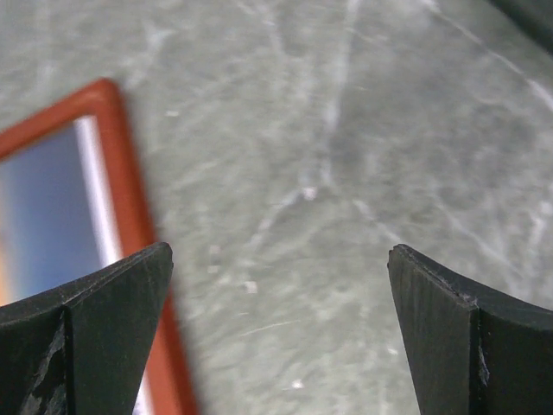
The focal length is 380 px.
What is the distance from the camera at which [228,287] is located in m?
0.260

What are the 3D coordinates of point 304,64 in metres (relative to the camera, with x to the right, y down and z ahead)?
(0.021, -0.106, 0.277)

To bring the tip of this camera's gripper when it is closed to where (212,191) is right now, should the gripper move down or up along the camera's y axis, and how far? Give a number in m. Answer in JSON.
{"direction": "up", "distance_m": 0.030}

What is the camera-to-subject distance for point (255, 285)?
0.834ft

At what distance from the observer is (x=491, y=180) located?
0.727 ft

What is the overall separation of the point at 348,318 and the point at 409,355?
11.1 centimetres

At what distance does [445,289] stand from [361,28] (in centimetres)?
23.2

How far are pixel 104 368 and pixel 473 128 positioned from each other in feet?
0.766

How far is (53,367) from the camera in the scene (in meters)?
0.080

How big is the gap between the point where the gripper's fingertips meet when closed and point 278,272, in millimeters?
105

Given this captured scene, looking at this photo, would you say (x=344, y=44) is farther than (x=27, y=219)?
No

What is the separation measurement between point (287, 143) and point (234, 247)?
83mm

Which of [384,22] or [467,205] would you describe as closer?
[467,205]

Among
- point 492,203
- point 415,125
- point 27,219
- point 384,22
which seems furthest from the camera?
point 27,219

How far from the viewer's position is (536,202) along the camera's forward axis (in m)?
0.211

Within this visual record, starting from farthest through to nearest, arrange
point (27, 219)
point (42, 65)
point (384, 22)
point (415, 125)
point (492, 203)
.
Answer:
point (42, 65), point (27, 219), point (384, 22), point (415, 125), point (492, 203)

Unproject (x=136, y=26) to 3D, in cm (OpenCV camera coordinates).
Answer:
(-12.4, -16.1, 33.8)

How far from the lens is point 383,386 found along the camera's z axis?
0.217 m

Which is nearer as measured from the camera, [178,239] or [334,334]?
[334,334]

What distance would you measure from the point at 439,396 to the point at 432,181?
0.527 ft

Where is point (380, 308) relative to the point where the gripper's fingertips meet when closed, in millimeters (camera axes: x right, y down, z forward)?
(62, 43, 77)

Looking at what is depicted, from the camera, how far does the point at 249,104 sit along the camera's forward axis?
28.5 centimetres

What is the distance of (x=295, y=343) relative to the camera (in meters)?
0.238

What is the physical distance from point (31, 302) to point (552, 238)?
244 mm

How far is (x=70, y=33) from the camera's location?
36.2cm

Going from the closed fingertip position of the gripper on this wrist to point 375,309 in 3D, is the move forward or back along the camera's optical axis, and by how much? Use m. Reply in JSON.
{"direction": "forward", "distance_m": 0.078}

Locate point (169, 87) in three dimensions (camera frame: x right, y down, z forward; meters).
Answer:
(-0.087, -0.098, 0.312)
